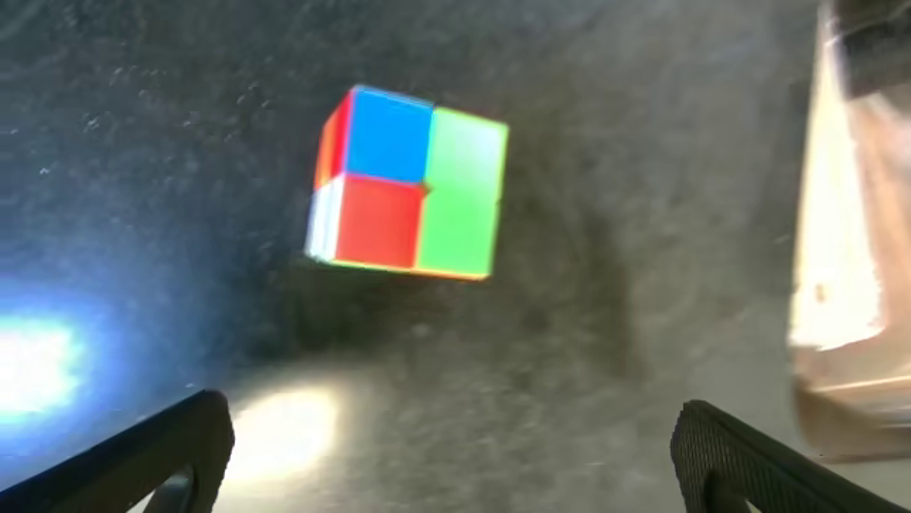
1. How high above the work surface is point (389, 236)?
50 mm.
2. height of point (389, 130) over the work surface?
50 mm.
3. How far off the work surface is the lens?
179 mm.
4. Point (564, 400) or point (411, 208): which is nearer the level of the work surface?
Point (564, 400).
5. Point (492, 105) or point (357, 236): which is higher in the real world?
Point (357, 236).
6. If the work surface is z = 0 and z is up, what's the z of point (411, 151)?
50 mm.
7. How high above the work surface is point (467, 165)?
50 mm.
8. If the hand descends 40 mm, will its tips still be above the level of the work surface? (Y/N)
Y.
